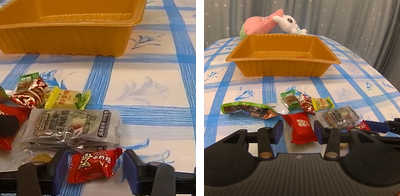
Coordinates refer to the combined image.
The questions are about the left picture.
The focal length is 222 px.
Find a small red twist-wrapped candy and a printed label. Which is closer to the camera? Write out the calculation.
Small red twist-wrapped candy: pixel (93, 164), depth ≈ 15.5 cm
Printed label: pixel (72, 125), depth ≈ 18.1 cm
Comparison: 15.5 < 18.1
Closer to the camera: small red twist-wrapped candy
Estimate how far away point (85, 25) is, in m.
0.25
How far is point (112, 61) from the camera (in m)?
0.29
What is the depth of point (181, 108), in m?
0.21
